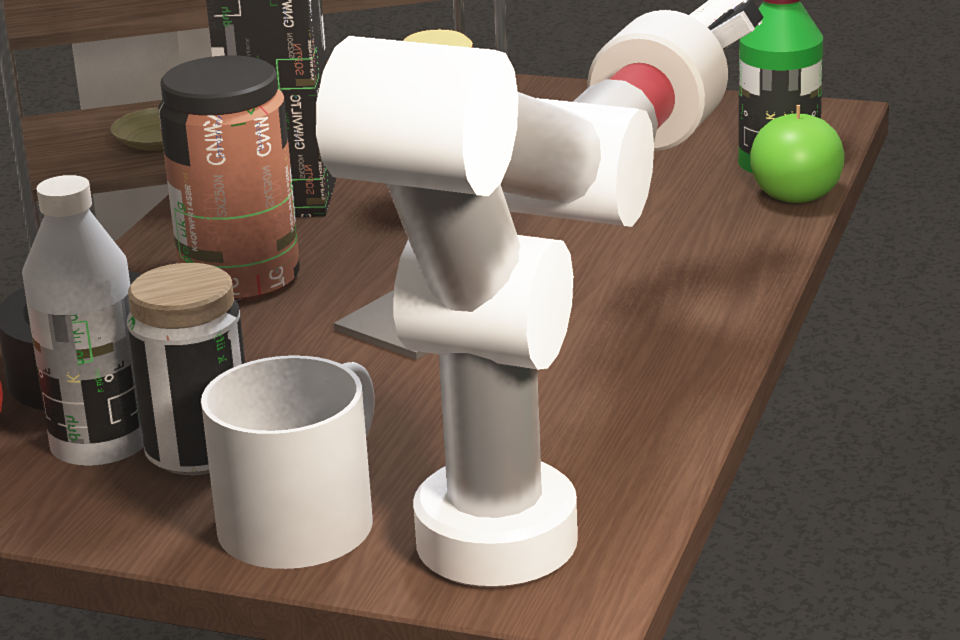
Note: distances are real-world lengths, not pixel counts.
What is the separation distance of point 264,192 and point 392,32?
3373mm

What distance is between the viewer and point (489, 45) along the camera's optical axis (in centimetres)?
466.8

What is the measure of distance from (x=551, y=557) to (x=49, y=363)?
0.328m

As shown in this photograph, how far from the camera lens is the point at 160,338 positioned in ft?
4.028

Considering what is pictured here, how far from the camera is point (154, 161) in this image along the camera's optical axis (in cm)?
262.9

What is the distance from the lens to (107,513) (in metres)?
1.240

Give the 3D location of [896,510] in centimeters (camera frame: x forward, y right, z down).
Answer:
(293.2, 56.9, 26.0)

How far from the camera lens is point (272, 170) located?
1.445m

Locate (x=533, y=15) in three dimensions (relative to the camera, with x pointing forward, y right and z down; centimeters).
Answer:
(483.1, 12.0, -68.5)

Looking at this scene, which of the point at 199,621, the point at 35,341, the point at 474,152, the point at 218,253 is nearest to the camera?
the point at 474,152

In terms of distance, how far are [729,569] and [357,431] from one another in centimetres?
171.7

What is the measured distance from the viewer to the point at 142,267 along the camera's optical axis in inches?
60.45

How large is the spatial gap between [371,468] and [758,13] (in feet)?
1.279

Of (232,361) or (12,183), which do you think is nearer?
(232,361)

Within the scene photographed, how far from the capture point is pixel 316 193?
5.220 ft

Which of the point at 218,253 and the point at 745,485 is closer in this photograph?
the point at 218,253

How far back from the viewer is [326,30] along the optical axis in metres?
4.805

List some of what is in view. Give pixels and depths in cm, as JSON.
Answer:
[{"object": "mug", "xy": [290, 472], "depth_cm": 115.2}]
